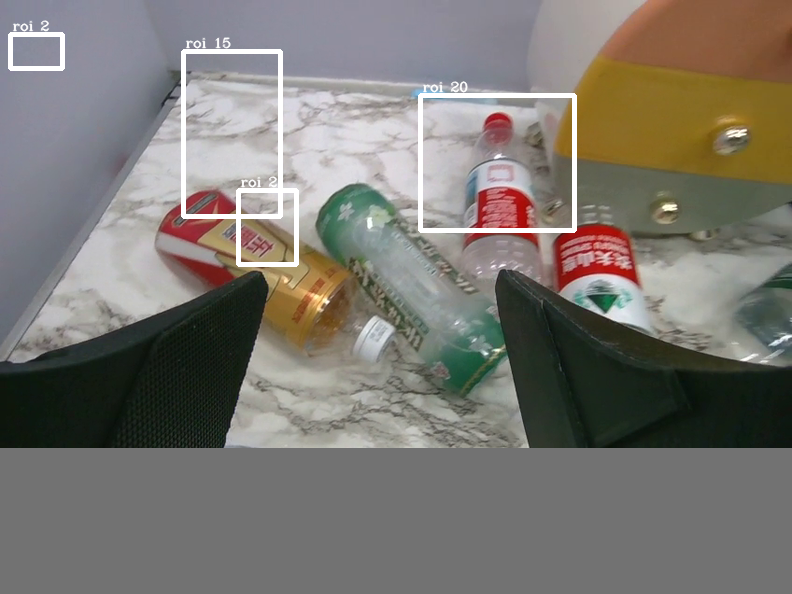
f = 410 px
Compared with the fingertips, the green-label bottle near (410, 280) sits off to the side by 1.6 centimetres to the right.
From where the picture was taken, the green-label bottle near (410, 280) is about 28.0 centimetres away.
